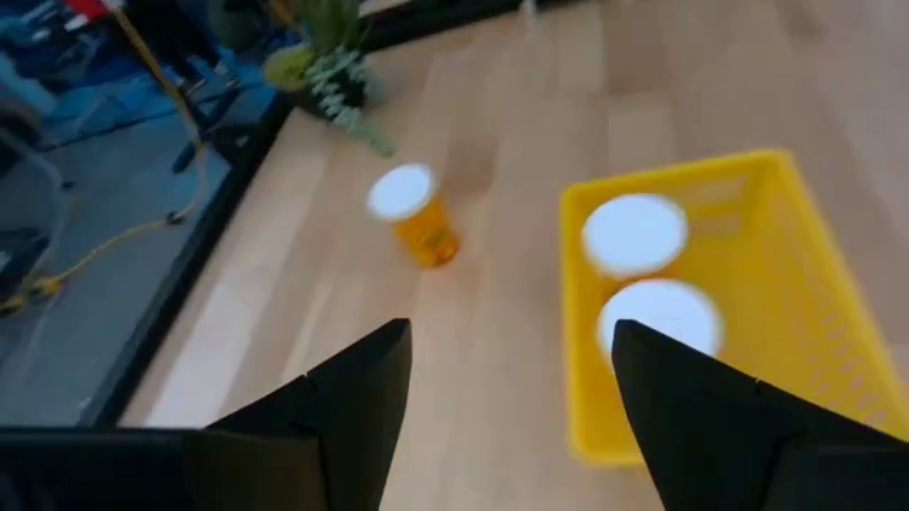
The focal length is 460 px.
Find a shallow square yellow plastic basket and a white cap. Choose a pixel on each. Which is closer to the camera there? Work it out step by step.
Shallow square yellow plastic basket: at (761, 260), depth ~ 25.7 cm
White cap: at (635, 227), depth ~ 22.8 cm
Comparison: 22.8 < 25.7
Closer to the camera: white cap
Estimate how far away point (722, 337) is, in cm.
24.4
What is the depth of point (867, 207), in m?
0.26
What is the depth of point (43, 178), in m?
3.35
